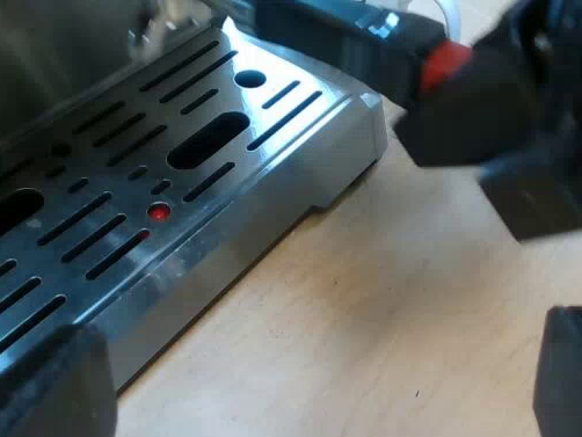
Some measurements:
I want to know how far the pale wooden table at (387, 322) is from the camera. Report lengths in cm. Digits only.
36.7

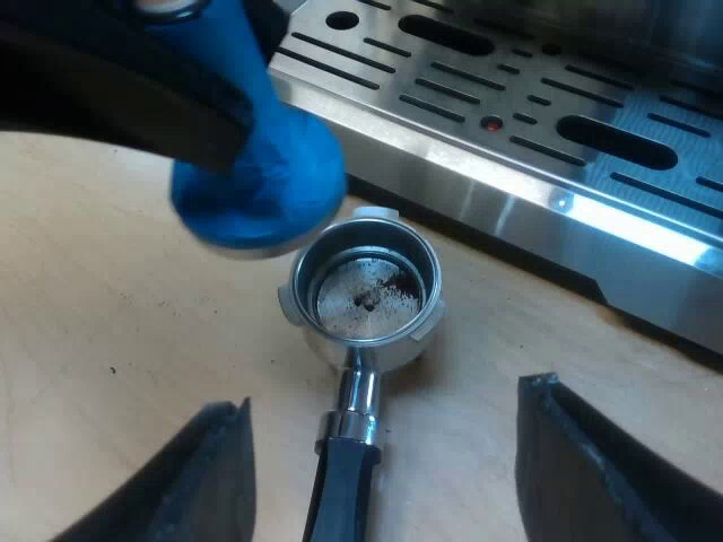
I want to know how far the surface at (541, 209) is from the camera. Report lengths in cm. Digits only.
30.6

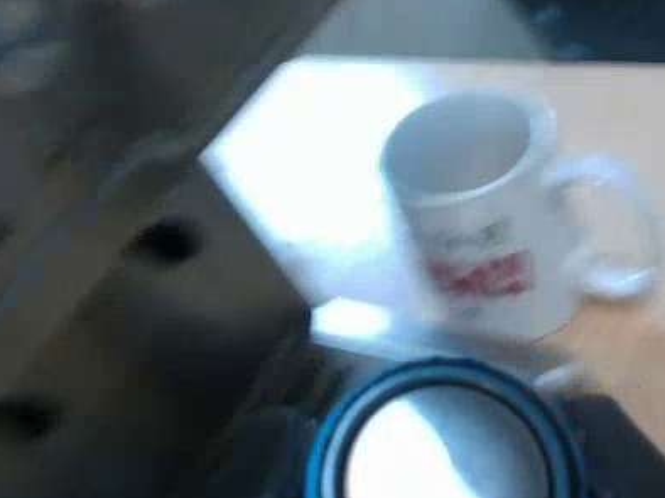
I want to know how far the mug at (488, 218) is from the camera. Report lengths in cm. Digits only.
41.6

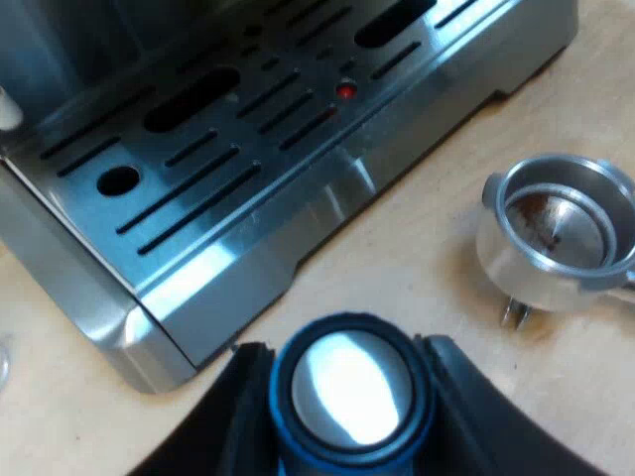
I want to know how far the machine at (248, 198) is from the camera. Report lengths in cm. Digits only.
26.1

